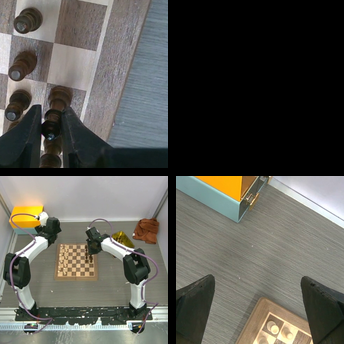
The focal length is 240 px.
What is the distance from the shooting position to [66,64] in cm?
16.9

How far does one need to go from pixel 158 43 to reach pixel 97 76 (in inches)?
2.20

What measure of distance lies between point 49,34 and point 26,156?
0.348ft

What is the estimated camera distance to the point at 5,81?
0.17m

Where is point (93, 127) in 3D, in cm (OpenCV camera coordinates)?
(0.6, 3.4, 18.8)

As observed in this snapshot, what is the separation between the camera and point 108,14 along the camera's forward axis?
15.7 centimetres

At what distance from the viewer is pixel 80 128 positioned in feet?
0.33

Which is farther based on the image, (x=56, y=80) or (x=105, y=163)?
(x=56, y=80)

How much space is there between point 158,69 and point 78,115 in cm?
7.3

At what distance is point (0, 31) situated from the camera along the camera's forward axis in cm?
16.1

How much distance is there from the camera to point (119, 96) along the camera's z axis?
17.8cm

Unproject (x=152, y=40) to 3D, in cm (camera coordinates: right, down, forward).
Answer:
(5.1, -3.3, 18.7)

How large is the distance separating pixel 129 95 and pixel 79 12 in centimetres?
8.4

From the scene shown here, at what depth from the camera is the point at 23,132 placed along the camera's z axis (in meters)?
0.10

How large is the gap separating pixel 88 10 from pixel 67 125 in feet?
0.28

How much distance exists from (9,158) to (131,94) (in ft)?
0.50

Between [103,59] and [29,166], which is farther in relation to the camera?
[103,59]

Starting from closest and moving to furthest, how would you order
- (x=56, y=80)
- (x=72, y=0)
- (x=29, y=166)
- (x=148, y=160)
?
(x=148, y=160) → (x=29, y=166) → (x=72, y=0) → (x=56, y=80)

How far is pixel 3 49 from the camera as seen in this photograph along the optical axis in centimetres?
16.6

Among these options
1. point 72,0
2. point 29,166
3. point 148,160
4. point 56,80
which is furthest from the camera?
point 56,80

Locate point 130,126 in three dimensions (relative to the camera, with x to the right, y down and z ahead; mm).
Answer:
(40, 37, 216)

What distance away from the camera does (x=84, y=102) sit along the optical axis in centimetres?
18.0

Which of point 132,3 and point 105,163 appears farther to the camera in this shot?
point 132,3
